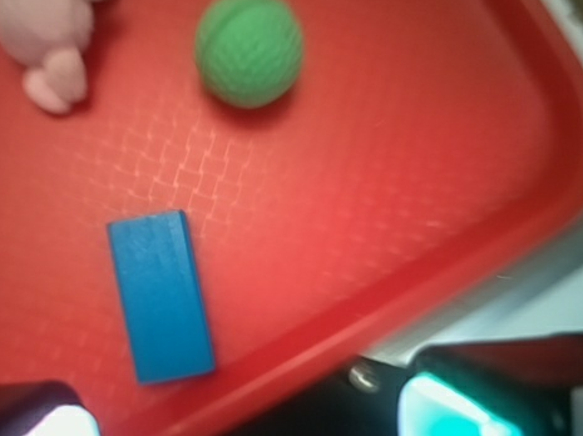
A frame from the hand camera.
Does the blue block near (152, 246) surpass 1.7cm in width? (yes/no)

yes

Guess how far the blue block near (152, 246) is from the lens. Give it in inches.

6.3in, roughly.

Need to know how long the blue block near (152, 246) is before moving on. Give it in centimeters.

Looks like 6.3cm.

